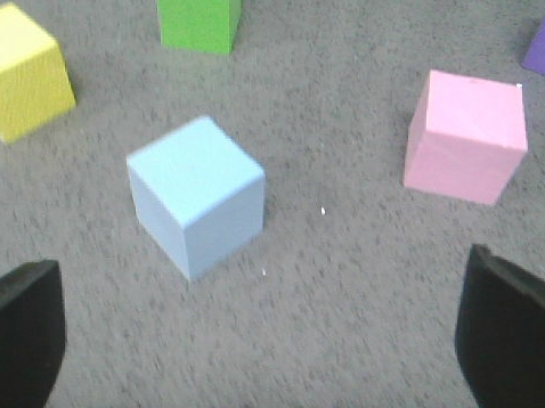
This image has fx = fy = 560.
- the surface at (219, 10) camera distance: 44.1 cm.
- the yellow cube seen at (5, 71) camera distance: 36.4 cm.
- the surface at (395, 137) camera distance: 42.8 cm.
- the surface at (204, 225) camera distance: 31.3 cm.
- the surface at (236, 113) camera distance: 43.4 cm.
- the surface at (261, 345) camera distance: 32.6 cm.
